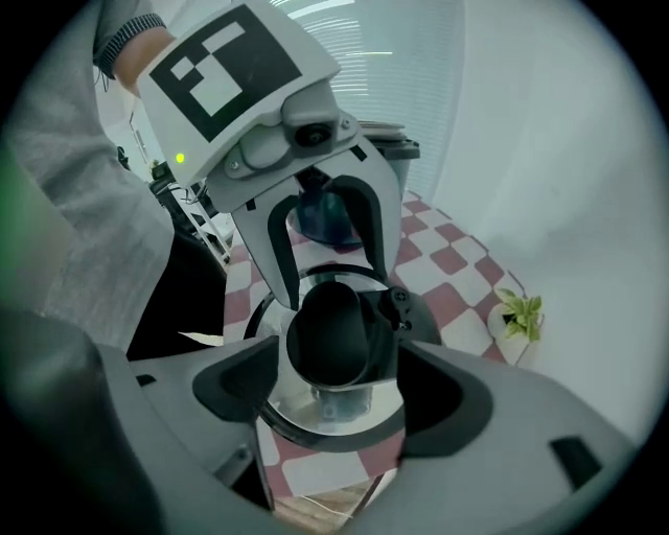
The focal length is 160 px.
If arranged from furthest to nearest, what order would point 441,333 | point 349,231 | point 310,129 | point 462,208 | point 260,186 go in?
point 462,208, point 349,231, point 441,333, point 260,186, point 310,129

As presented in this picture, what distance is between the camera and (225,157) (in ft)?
0.293

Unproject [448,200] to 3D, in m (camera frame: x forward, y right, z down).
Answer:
(0.576, 0.496, -0.289)

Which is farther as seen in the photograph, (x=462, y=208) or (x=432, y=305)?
(x=462, y=208)

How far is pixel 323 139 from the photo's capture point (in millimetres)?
84

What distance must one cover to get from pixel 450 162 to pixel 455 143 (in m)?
0.079

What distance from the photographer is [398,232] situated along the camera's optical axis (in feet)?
0.412

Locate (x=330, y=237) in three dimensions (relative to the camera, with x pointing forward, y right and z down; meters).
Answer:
(0.283, -0.009, -0.051)

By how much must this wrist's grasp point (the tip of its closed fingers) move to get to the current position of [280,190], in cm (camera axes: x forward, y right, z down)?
(0.0, -3.4, -10.9)

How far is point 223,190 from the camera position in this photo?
9.9 cm

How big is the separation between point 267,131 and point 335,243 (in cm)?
22.4

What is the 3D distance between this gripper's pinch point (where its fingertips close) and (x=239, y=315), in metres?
0.192

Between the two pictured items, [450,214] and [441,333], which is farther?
[450,214]

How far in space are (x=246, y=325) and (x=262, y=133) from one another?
24.3 centimetres

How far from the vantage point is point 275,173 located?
10.2 cm

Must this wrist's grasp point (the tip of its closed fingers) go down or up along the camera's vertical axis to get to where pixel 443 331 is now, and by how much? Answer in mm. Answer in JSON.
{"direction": "down", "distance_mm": 47}

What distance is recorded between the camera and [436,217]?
39.1 cm

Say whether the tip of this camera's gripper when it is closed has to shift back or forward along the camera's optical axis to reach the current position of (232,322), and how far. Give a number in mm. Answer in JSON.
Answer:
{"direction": "forward", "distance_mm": 111}

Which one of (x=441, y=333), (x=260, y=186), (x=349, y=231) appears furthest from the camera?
(x=349, y=231)

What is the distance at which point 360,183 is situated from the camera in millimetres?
112

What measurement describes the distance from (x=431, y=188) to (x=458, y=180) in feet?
0.416

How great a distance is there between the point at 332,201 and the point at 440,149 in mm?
621

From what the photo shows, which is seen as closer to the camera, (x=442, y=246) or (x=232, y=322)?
(x=232, y=322)

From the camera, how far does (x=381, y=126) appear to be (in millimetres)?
164

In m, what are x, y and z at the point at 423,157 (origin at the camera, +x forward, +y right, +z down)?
(0.541, 0.374, -0.463)

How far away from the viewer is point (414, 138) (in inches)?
19.94

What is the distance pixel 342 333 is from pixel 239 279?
0.889ft
